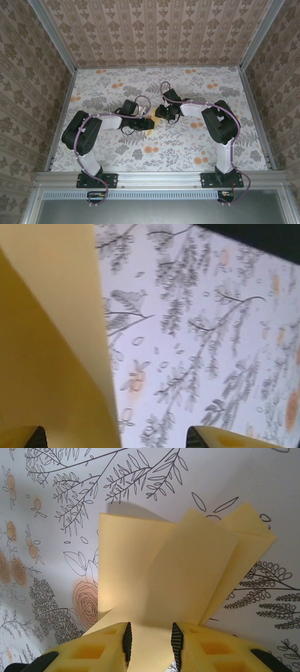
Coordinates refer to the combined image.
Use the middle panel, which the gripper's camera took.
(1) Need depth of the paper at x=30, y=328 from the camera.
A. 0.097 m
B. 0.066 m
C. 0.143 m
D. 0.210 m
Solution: A
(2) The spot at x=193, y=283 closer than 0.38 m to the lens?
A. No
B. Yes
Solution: B
